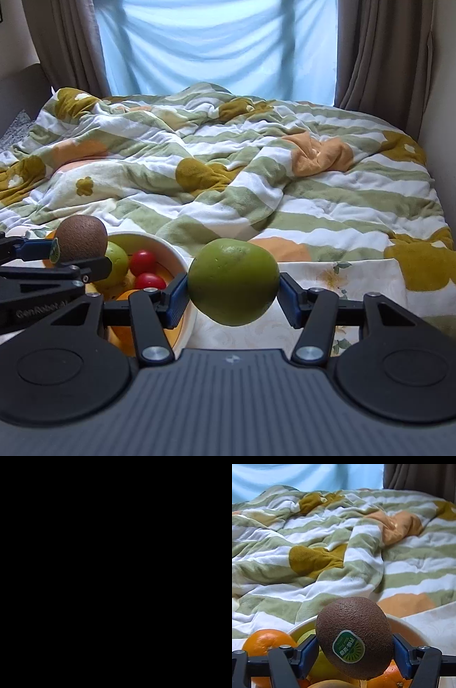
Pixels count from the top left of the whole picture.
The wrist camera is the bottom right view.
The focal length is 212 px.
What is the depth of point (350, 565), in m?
0.53
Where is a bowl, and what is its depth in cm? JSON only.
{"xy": [408, 628], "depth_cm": 23.0}
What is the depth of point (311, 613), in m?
0.45
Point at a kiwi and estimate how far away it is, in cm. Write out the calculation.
Pixel: (354, 638)
Edges: (324, 654), (388, 622)
Span in pixels = √((388 - 324)² + (654 - 622)²) = 72 px
Actual span ≈ 4.4 cm
Depth = focal length · actual span / span in pixels = 212 · 4.4 / 72 = 13.0 cm
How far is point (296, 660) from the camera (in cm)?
10.4
